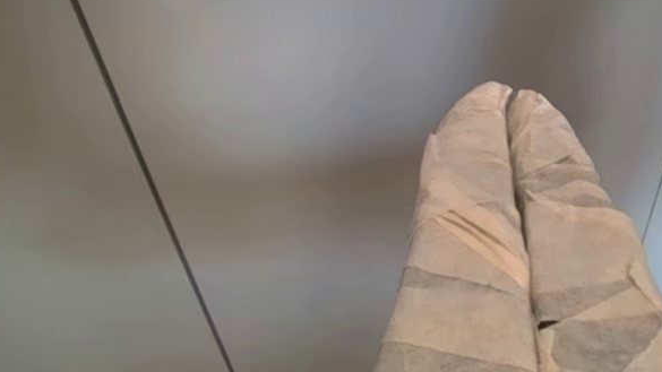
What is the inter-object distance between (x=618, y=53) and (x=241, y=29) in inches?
11.78

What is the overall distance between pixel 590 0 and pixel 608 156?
0.19m

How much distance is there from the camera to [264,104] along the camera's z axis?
55.0cm

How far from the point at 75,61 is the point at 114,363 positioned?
1.201ft

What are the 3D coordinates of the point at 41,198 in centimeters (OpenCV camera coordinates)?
(-21.0, 0.8, 58.1)

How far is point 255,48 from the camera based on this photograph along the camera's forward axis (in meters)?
0.51

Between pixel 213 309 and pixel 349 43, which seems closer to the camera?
pixel 349 43

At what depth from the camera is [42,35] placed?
18.85 inches

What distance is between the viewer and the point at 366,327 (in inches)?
31.48

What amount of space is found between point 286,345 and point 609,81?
42.6 cm

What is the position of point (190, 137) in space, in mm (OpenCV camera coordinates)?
(-100, -37, 561)

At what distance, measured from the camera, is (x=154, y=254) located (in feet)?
2.13

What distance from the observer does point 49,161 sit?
0.55m

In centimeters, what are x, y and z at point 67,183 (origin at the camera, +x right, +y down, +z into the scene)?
(-18.9, -0.3, 57.4)

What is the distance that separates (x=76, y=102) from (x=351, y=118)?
192mm

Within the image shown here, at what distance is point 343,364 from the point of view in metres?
0.85

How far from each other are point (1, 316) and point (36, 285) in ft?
0.16

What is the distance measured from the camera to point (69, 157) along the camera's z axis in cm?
55.5

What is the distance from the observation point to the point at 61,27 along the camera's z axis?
477 mm
